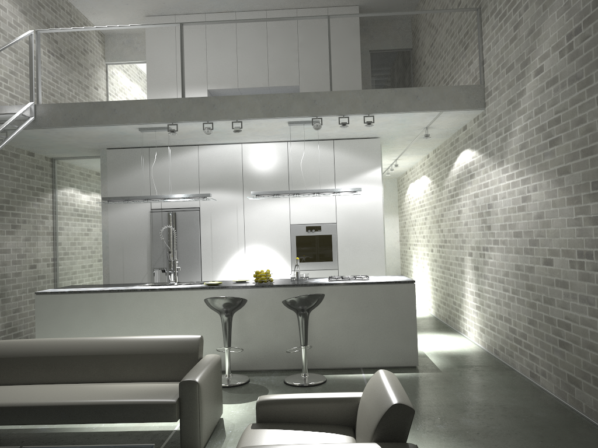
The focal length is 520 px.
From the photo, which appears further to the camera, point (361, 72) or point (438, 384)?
point (361, 72)

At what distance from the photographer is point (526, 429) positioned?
3889 mm

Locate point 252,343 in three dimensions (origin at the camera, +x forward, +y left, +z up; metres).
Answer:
(5.91, 0.53, -1.37)

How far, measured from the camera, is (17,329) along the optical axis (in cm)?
754

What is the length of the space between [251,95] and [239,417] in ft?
12.5

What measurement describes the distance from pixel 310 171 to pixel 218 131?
5.15ft

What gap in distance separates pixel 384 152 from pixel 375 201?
1796 mm

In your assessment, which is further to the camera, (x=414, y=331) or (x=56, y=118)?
(x=56, y=118)

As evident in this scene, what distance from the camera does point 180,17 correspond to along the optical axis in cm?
1018

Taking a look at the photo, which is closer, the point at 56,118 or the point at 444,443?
the point at 444,443

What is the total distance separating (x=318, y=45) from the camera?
396 inches

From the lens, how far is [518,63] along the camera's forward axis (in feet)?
17.1

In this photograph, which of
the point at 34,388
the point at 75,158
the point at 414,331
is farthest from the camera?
the point at 75,158

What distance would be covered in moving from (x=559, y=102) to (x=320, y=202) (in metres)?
3.99

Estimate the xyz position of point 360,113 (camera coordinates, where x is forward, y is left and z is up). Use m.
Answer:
(6.34, -0.75, 1.35)

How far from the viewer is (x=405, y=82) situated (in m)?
10.8

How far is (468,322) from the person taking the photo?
24.0ft

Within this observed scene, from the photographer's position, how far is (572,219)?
166 inches

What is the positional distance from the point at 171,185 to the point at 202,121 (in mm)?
1803

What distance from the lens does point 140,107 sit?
6.46m

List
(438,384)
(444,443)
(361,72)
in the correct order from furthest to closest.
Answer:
(361,72), (438,384), (444,443)

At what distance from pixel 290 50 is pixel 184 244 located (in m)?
4.58

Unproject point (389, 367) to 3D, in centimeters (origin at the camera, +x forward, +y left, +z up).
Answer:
(587, -102, -162)
